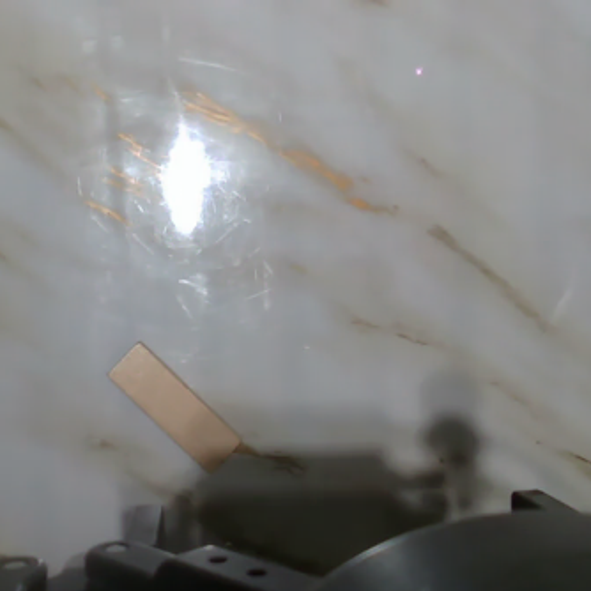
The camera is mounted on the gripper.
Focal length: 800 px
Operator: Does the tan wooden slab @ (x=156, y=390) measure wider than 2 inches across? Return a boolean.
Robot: False
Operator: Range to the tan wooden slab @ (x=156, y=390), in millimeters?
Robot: I'd say 426 millimeters.
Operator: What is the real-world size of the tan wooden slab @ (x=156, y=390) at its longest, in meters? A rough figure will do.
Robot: 0.08 meters or so.
